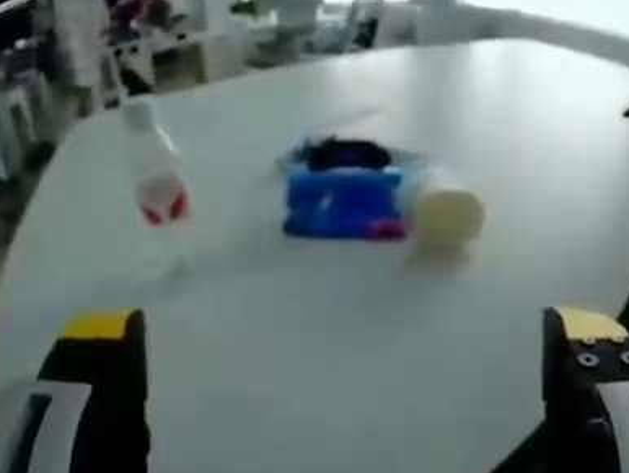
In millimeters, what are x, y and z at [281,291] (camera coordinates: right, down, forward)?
(-31, 51, 316)

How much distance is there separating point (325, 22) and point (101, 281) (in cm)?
285.9

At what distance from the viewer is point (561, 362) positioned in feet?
0.244

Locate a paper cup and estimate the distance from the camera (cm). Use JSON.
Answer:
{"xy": [445, 217], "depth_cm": 31.2}

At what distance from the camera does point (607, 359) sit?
0.217 feet

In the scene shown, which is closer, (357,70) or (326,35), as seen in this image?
(357,70)

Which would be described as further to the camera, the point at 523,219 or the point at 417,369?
the point at 523,219

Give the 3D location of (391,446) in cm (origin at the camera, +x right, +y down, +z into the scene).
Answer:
(4.6, 14.0, 19.4)

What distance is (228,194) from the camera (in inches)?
18.01

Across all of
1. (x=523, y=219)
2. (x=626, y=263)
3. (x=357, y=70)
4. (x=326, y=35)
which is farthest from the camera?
(x=326, y=35)

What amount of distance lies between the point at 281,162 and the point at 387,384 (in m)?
0.340

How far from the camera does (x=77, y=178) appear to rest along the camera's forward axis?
21.42 inches

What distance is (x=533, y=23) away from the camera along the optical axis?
175.2cm

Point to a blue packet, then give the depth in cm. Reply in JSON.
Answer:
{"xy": [341, 206], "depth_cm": 37.3}

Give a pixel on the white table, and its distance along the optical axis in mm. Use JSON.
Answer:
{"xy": [341, 436], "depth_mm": 204}

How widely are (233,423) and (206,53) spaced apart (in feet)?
10.295

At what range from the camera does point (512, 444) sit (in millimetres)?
173

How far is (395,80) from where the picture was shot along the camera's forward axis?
85.4 cm

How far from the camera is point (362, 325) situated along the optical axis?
0.277 meters

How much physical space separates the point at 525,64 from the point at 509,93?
1.614 feet

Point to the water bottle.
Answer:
(152, 186)
